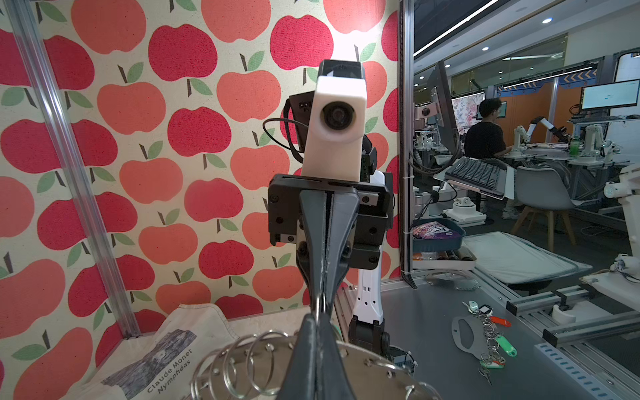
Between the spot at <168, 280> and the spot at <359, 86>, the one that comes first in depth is the spot at <359, 86>.
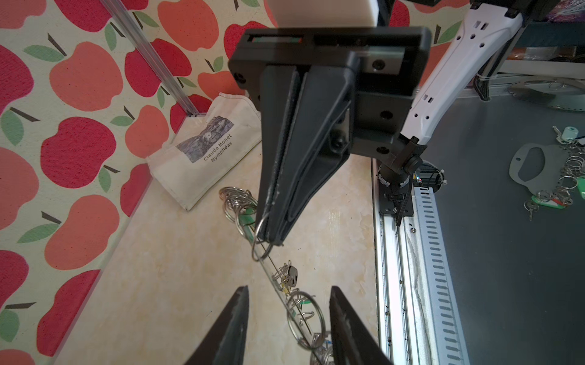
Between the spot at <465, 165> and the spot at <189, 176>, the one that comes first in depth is the spot at <465, 165>.
